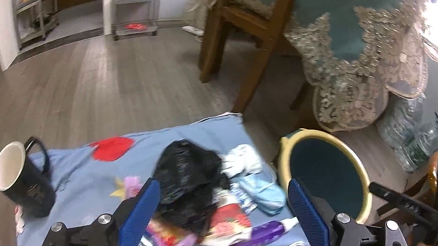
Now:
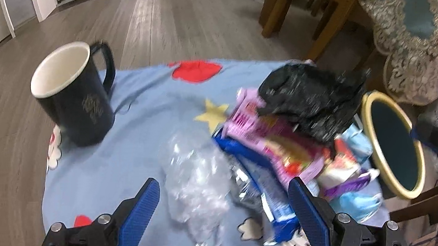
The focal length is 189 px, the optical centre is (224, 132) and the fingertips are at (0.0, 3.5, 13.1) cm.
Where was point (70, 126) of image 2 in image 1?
[25, 205]
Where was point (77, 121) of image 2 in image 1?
[29, 201]
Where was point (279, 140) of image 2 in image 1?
[160, 218]
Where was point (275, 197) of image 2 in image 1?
out of view
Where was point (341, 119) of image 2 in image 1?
[198, 202]
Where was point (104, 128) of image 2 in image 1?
[49, 204]
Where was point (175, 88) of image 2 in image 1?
[95, 168]
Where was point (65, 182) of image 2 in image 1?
[30, 244]
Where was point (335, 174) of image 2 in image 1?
[213, 244]
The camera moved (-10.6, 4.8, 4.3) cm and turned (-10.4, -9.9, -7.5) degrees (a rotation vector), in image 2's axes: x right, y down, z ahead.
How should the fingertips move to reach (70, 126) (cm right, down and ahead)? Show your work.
Match in image 1: (25, 205)
Lens distortion: too large to triangulate
Depth by eye ≈ 16.0 cm
Right of the camera ≈ -17.4 cm
Down from the camera ≈ -0.7 cm
From the fingertips = (right, down, depth) - fingertips = (-17.4, -0.7, 16.0) - (0.0, 3.5, 13.1) = (-17.4, -4.2, 2.9) cm
Between the fingers? no
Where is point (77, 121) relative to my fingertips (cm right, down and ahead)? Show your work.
Match in image 1: (29, 201)
Lens distortion: too large to triangulate
Depth by eye ≈ 16.0 cm
Right of the camera ≈ -16.0 cm
Down from the camera ≈ -1.3 cm
From the fingertips = (right, down, depth) - fingertips = (-16.0, -1.3, 16.0) - (0.0, 3.5, 13.1) = (-16.0, -4.8, 2.9) cm
Between the fingers? no
